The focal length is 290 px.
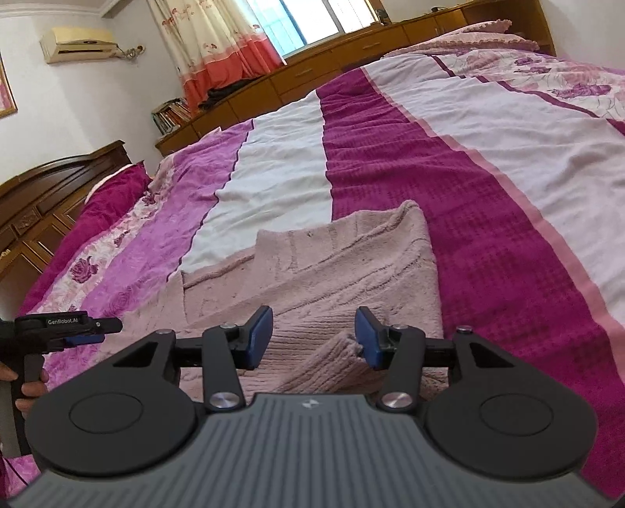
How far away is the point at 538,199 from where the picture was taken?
0.636ft

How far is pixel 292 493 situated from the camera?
0.033m

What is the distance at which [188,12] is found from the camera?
6.069 feet

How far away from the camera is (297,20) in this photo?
7.247 ft

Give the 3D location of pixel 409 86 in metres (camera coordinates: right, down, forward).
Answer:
(0.269, -0.430, 0.684)

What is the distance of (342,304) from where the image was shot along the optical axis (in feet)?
0.703

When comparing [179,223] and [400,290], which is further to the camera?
[179,223]

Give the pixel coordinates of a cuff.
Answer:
[332, 359]

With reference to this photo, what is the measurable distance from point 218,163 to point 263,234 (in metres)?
0.646

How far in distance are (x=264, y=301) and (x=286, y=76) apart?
2.263 metres

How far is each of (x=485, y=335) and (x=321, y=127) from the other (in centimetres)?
67.5

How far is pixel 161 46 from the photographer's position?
6.988 ft

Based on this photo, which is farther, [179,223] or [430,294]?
[179,223]

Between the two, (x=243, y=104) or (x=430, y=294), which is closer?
(x=430, y=294)

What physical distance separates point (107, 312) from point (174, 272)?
0.569 feet

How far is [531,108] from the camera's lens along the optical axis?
0.991ft

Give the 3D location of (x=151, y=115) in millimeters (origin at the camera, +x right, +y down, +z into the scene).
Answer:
(-1572, -1266, 2351)

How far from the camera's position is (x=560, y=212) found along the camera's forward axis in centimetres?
17.1
